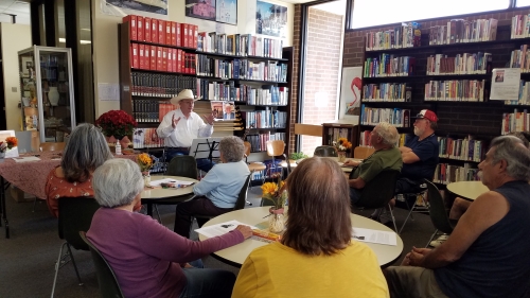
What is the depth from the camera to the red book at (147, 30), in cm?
503.5
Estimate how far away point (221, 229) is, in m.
2.11
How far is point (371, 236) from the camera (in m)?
2.12
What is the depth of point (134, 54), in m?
4.98
